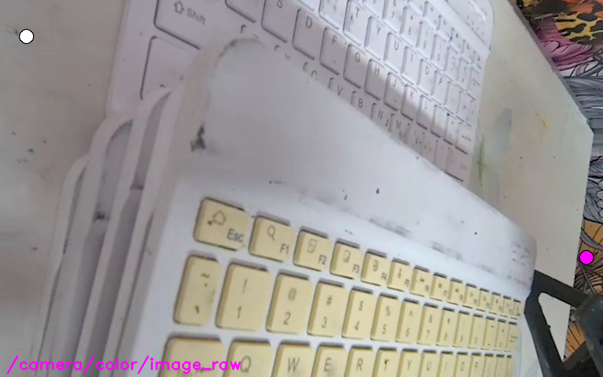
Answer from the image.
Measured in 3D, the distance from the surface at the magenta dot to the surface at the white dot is 70.9 centimetres.
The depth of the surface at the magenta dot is 64.6 centimetres.
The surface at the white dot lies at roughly 11.7 centimetres from the camera.
